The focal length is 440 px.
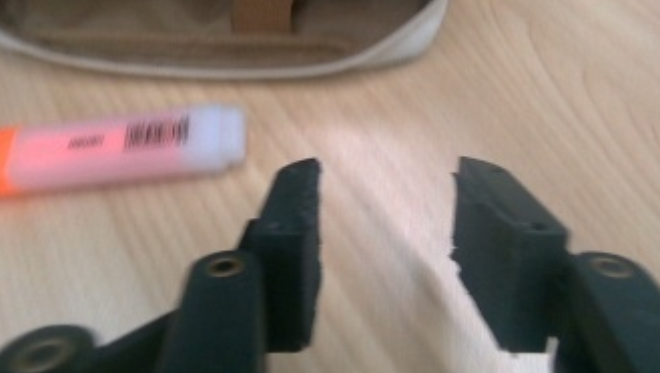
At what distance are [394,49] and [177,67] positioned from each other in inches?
3.45

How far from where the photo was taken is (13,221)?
0.537ft

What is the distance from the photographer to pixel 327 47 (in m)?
0.169

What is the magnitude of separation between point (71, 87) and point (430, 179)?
0.155 metres

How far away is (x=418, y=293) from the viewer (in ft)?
0.446

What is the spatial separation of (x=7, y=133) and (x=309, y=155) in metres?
0.110

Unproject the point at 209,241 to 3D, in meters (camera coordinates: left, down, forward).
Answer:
(0.041, 0.019, 0.152)

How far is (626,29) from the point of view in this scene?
16.8 cm

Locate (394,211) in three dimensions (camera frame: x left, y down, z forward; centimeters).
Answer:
(-2.2, 0.8, 14.8)

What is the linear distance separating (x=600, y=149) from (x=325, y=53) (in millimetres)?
107

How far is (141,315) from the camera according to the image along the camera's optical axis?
0.144m

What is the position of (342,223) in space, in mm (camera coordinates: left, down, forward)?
(-4, 12, 148)

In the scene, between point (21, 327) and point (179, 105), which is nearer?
point (21, 327)

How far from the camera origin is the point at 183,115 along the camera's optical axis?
156 millimetres

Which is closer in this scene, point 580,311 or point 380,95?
point 580,311

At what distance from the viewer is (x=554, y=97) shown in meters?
0.159

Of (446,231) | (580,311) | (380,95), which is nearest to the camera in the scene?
(580,311)

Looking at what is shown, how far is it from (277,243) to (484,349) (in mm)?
85

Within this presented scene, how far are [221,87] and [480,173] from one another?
0.121 m

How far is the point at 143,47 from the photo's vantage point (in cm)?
18.3

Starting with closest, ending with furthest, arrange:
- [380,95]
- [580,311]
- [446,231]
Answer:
[580,311] → [446,231] → [380,95]

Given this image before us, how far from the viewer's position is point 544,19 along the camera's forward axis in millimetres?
175

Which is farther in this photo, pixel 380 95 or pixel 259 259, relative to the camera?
pixel 380 95
